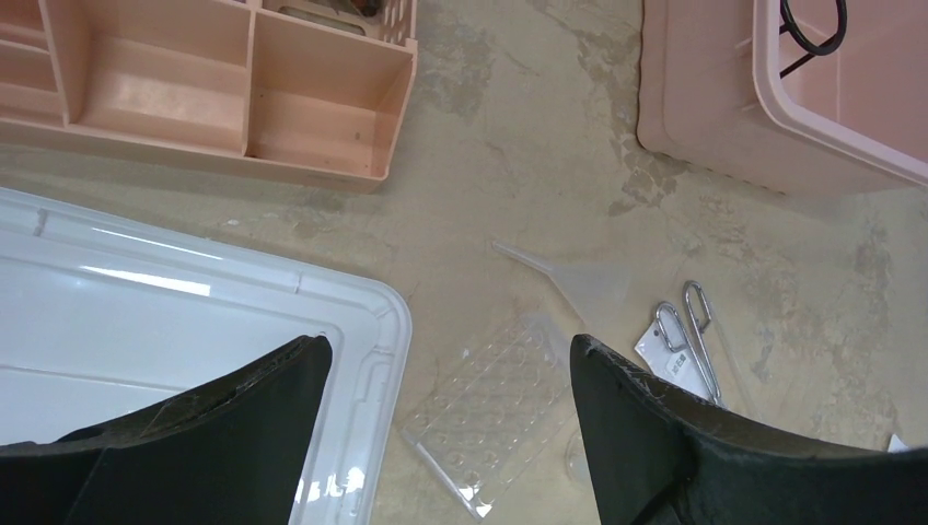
fingertip plane to the white lid located at [143, 306] (metres): 0.08
left or right from the gripper to the pink bin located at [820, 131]: right
the white lid located at [143, 306] horizontal offset from tool tip (metres; use signs: + is right): -0.18
remaining end effector advance to the pink bin (metres): 0.20
